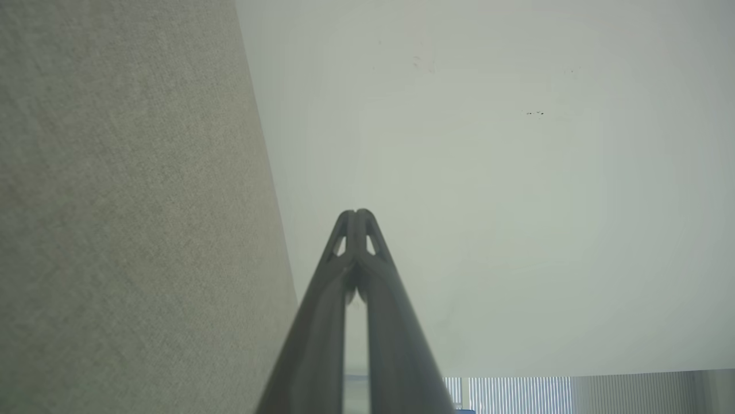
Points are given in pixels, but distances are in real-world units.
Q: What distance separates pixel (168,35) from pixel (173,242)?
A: 5.7 in
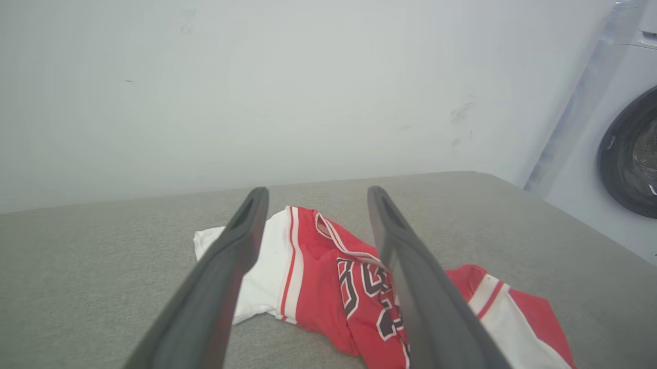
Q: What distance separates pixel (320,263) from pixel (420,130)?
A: 23.4 in
